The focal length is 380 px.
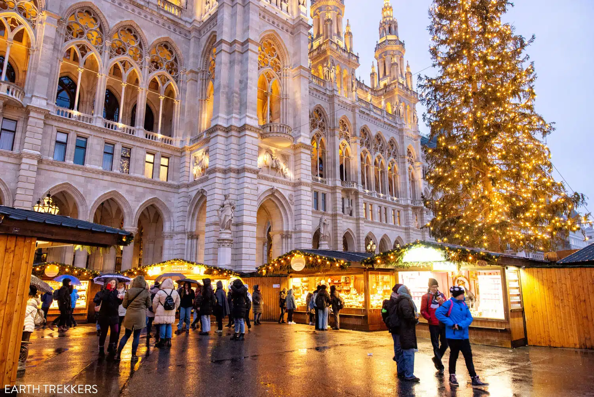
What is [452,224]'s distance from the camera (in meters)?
19.0

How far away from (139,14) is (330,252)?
23.6m

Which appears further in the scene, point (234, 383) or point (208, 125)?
point (208, 125)

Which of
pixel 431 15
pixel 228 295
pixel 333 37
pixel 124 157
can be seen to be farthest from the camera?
pixel 333 37

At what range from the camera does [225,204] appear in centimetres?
2467

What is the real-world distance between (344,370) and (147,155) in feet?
80.6

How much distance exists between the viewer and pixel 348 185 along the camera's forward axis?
39.1 meters

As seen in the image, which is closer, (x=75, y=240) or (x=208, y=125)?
(x=75, y=240)

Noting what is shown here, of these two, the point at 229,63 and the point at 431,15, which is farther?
the point at 229,63

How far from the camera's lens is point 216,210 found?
25297 millimetres

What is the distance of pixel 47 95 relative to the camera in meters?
23.7

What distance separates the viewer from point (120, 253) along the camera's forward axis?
102ft

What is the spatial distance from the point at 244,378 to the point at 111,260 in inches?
941

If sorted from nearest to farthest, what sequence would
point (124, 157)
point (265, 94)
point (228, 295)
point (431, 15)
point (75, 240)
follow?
point (75, 240)
point (228, 295)
point (431, 15)
point (124, 157)
point (265, 94)

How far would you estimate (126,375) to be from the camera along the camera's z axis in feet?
23.9

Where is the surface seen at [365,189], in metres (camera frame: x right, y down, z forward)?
(7.45, -0.99, 41.91)

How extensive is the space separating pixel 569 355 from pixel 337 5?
4187 centimetres

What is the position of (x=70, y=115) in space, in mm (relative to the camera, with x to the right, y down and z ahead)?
(-15295, -5593, 25984)

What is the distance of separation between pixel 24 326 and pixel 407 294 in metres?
7.29

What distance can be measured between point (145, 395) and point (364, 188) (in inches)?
1486

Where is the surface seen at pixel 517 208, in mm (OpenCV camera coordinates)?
(9618, 431, 16750)

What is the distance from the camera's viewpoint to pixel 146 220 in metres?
31.3

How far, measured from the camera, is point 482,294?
1222 centimetres
